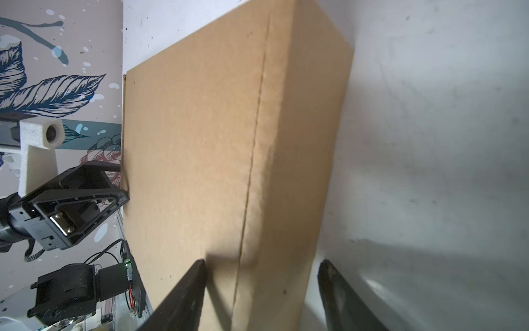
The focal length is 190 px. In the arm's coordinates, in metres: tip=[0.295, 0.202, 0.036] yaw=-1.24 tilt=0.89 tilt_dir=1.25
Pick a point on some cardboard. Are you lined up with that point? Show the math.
Cardboard: pixel (232, 109)
Spot straight below the gripper: (263, 269)
Error right in the image ≈ 0.003 m
Error up in the image ≈ 0.072 m
Image right, in the arm's axes = (cos(yaw), sin(yaw)) = (cos(-1.24), sin(-1.24)) = (0.325, -0.946)
Image up, in the arm's axes = (-sin(yaw), cos(yaw)) = (0.946, 0.325)
Move = error right × image right + error up × image up = 0.003 × (0.325, -0.946) + 0.072 × (0.946, 0.325) = (0.069, 0.021) m
Goal = tip + move = (0.295, 0.202) + (0.069, 0.021) = (0.364, 0.223) m
Length of the move = √(0.069² + 0.021²) = 0.072 m
Lined up (within 0.02 m)? 0.072 ≥ 0.02, so no
